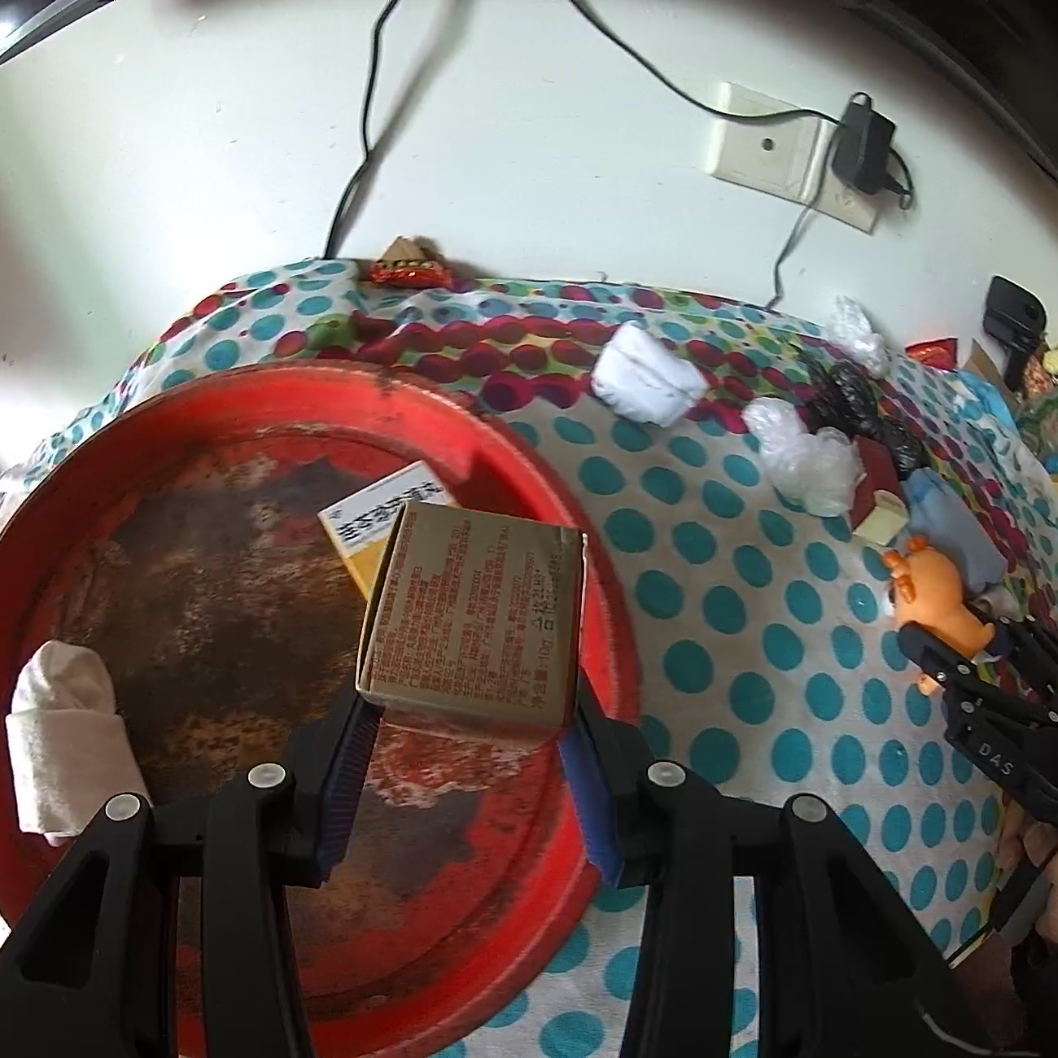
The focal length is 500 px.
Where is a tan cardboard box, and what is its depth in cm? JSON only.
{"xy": [478, 623], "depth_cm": 9.9}
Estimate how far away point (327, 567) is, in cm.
22.5
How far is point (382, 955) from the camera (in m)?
0.138
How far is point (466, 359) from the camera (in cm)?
30.5
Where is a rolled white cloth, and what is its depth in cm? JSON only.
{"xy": [63, 745], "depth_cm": 13.0}
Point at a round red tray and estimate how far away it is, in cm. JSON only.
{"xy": [63, 505], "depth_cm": 22.1}
